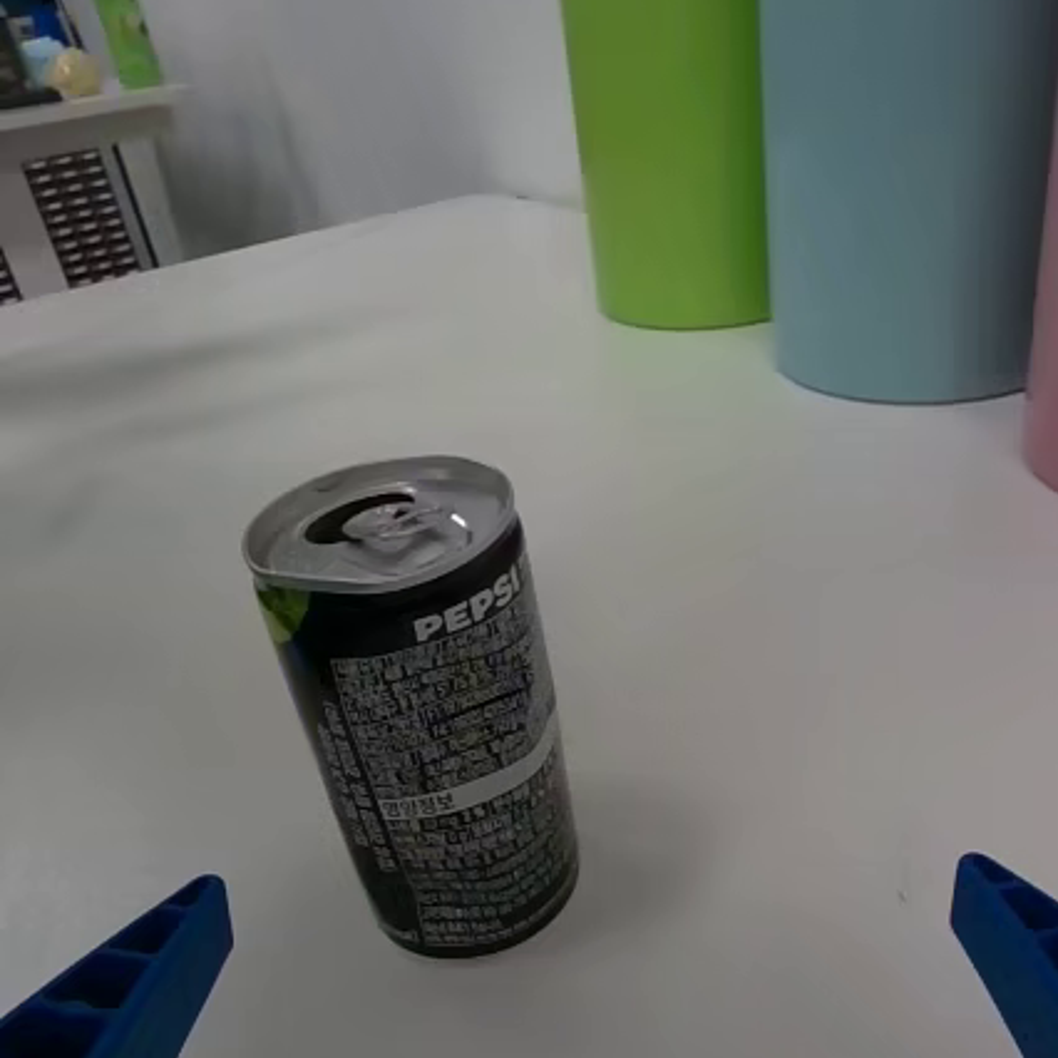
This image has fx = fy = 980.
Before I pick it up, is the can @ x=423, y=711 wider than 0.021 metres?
yes
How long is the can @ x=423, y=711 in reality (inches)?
4.5 inches
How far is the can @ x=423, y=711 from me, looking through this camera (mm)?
187 millimetres
